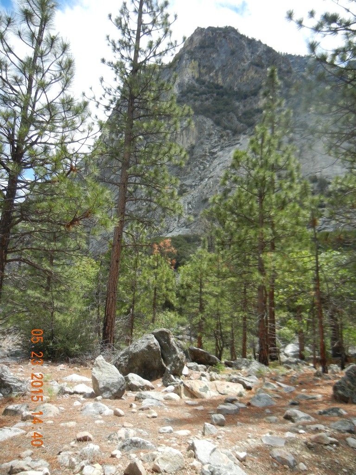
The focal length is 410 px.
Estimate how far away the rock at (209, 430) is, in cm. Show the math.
Edge pixels: (202, 430), (217, 430)
Actual size: about 20.2 cm
Apparent size = 217 - 202 = 15 px
Distance from the camera = focal length * actual size / apparent size = 410 * 20.2 / 15 = 552.1 cm
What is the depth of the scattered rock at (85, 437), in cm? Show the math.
Edge pixels: (75, 436), (92, 437)
Actual size: about 20.7 cm
Apparent size = sqrt((92 - 75)^2 + (437 - 436)^2) = 17 px
Distance from the camera = focal length * actual size / apparent size = 410 * 20.7 / 17 = 499.2 cm
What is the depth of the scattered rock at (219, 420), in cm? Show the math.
Edge pixels: (210, 420), (225, 420)
Actual size: about 21.8 cm
Apparent size = 225 - 210 = 15 px
Distance from the camera = focal length * actual size / apparent size = 410 * 21.8 / 15 = 595.9 cm
